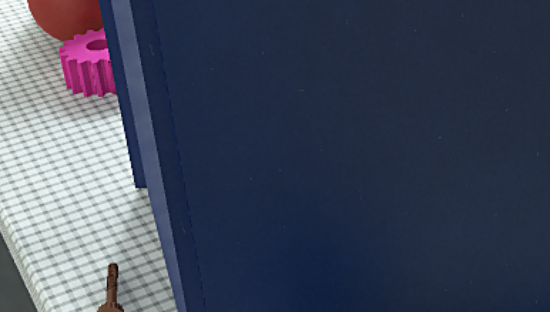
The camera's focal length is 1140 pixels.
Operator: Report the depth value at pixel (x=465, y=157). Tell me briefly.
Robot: Depth: 416 millimeters.
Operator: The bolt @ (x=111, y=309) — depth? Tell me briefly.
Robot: Close to 525 millimeters.
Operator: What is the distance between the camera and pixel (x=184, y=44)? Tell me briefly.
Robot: Roughly 369 millimeters.
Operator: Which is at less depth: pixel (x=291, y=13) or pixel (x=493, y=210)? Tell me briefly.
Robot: Pixel (x=291, y=13) is nearer.
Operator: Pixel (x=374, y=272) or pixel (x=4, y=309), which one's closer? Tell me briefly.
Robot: Pixel (x=374, y=272).
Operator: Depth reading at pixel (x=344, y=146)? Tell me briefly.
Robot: 402 millimeters from the camera.
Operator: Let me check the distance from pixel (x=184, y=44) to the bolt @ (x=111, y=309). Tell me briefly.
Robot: Straight line: 192 millimeters.
